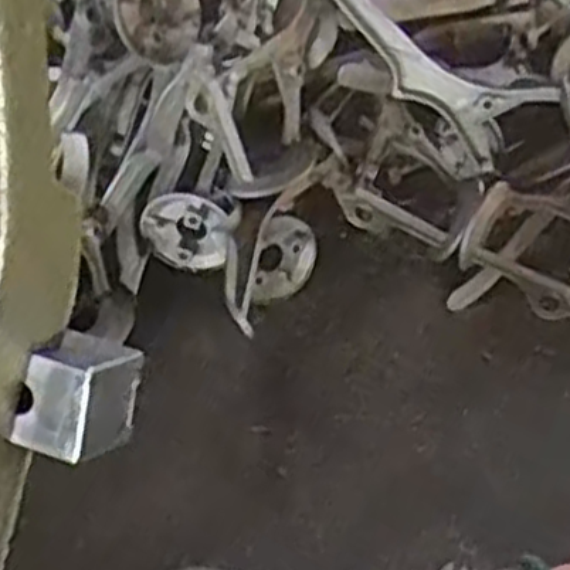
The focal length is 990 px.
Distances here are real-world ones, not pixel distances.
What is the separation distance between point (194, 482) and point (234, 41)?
187 millimetres

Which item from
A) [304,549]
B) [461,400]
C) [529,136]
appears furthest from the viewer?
[529,136]

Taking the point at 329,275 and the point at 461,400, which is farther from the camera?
the point at 329,275

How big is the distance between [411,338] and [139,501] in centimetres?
14.3

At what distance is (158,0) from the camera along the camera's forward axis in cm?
45.1

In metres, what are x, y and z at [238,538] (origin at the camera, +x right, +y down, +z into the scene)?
(-0.019, 0.103, 0.398)

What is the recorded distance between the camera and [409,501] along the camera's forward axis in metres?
0.40

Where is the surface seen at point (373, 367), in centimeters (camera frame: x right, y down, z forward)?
(4.1, 3.8, 45.1)

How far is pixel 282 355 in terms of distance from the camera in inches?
18.15

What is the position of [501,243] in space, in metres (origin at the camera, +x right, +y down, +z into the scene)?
(0.102, -0.020, 0.465)

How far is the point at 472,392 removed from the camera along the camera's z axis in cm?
43.7

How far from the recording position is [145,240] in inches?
18.69

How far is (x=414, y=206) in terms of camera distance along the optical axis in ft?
1.72

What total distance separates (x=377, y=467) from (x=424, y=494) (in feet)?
0.08

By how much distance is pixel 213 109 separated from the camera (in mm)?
437

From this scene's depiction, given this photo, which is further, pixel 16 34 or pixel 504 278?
pixel 504 278

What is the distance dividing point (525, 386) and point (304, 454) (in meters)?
0.10

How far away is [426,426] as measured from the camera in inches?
16.70

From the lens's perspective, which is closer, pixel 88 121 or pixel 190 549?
pixel 190 549

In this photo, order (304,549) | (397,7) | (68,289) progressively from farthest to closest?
(397,7) > (304,549) > (68,289)

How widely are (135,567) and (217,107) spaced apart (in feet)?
0.65

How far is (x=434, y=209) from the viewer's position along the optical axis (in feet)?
1.70

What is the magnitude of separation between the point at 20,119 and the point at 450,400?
292mm
